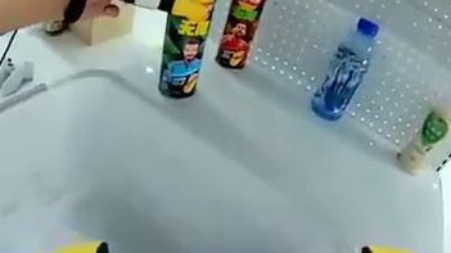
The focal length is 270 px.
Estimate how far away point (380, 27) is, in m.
0.479
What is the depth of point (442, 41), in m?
0.415
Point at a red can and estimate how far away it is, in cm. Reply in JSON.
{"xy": [240, 21], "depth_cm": 50.9}
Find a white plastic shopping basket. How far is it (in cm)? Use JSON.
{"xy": [48, 181], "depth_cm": 33.5}
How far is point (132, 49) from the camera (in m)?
0.872
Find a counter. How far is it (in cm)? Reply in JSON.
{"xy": [240, 130], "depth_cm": 43.7}
